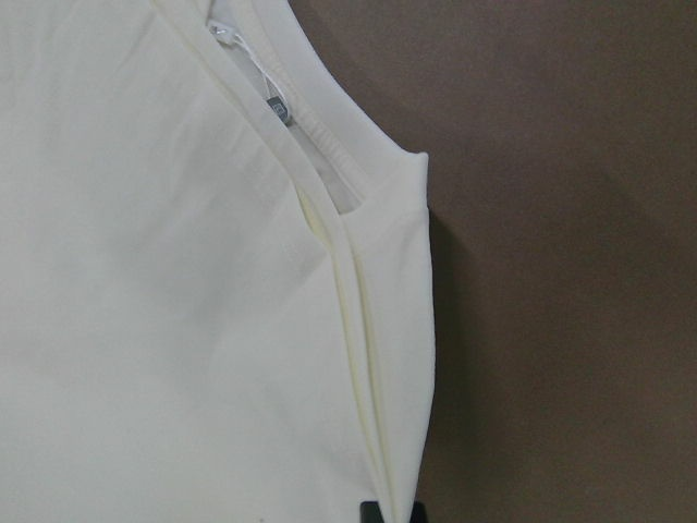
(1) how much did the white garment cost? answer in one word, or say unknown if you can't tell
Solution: unknown
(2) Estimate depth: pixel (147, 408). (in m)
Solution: Looks like 0.278 m.
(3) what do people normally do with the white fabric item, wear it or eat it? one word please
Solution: wear
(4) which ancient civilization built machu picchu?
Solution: the inca
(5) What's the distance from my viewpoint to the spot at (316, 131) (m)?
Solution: I'd estimate 0.242 m.
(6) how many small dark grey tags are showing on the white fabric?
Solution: there is one small dark grey tag.
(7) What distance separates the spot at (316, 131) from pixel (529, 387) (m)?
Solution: Somewhere around 0.153 m.
